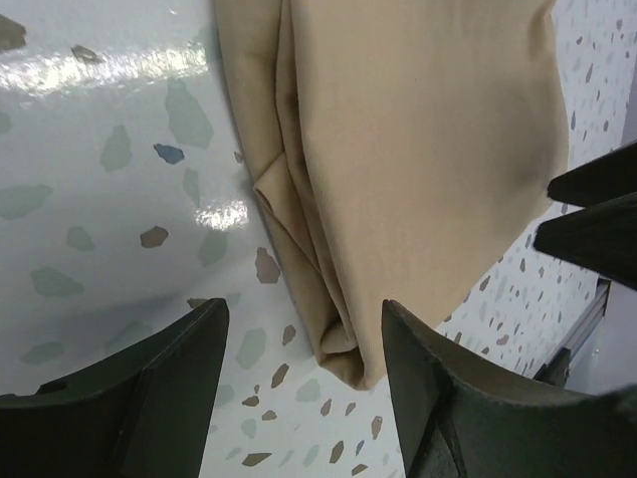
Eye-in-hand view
farther from camera: the spot at pixel (160,43) or the spot at pixel (188,383)?
spot at pixel (160,43)
How far back from the lens is the spot at pixel (521,362) (cm)? Digits only.
46.9
Compute the depth of the spot at pixel (219,283) in camera coordinates. [cm] Digits only.
17.0
I need to know: is the spot at pixel (571,368) over 25 cm from the camera?
yep
How far away from the viewer does the spot at pixel (147,72) sit (cm)? Digits only.
13.4
Estimate how far from the lens the spot at pixel (278,323) is. [cm] Digits only.
19.8
